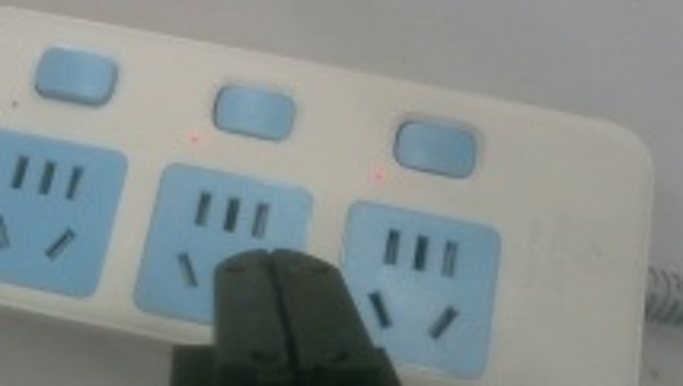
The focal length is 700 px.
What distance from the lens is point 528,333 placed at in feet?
0.509

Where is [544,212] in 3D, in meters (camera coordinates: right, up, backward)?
(0.044, -0.005, -0.165)

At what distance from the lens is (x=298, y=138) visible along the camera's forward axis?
0.524ft

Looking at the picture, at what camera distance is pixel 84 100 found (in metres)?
0.153

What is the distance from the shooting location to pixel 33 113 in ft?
0.495

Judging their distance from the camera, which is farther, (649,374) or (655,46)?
(655,46)

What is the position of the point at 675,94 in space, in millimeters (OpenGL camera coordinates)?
(91, 27, -217)

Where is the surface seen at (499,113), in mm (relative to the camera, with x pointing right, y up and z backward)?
(35, 18, -171)

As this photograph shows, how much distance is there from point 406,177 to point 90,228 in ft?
0.233

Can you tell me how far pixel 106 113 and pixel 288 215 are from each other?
0.048 m

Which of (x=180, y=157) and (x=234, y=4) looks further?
(x=234, y=4)

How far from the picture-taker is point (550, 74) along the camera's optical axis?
0.696 feet

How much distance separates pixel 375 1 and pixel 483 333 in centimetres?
10.4

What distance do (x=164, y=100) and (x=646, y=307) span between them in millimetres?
121

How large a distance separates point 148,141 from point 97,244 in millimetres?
26

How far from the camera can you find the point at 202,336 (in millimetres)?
142

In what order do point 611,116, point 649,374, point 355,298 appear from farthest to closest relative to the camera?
1. point 611,116
2. point 649,374
3. point 355,298

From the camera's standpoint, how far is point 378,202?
0.519 ft

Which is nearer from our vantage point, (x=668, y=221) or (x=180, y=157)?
(x=180, y=157)

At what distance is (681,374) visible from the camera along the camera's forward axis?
0.626 feet

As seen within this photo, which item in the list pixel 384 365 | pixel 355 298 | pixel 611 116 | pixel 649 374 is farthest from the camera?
pixel 611 116

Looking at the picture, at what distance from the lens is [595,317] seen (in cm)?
15.9

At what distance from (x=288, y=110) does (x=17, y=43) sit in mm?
66
